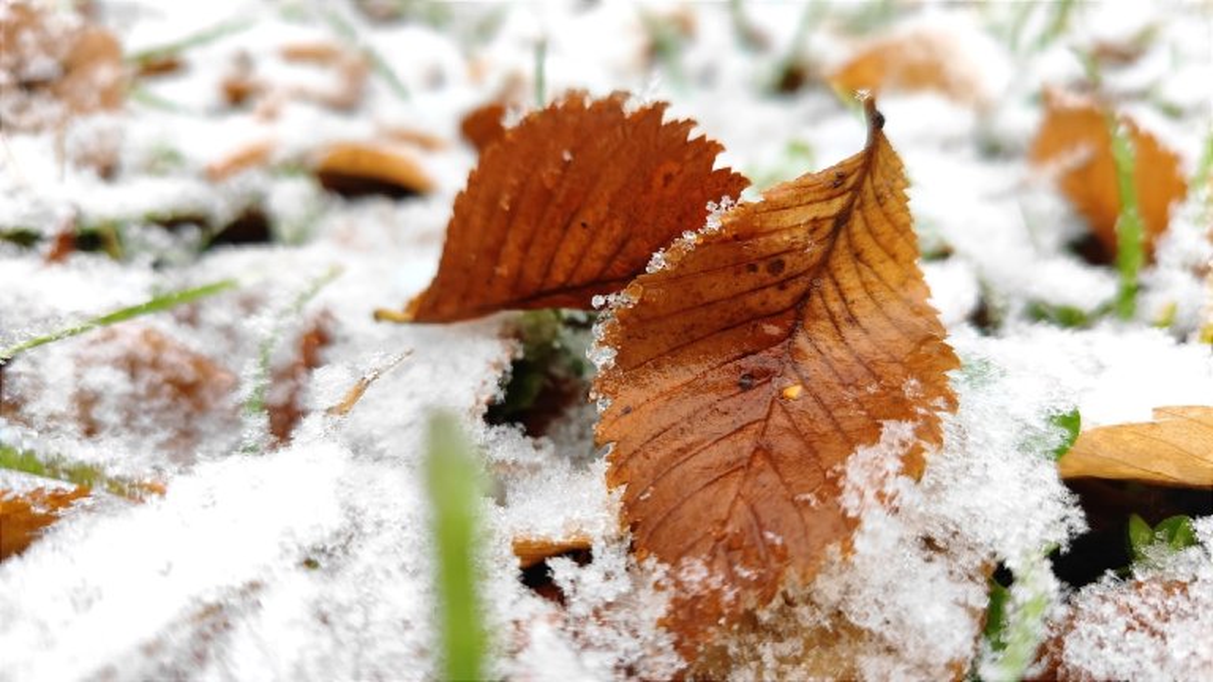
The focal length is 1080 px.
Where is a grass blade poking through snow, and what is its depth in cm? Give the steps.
Pixel: (1126, 221)
Opposite edges: (1114, 116), (1130, 318)
Span in pixels = sqrt((1130 - 1114)^2 + (318 - 116)^2) = 203 px
True span ≈ 3.0 cm
Depth = focal length * true span / span in pixels = 1080 * 3.0 / 203 = 16.0 cm
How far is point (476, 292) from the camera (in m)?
0.14
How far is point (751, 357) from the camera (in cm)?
12.1
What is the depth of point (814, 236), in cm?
12.4
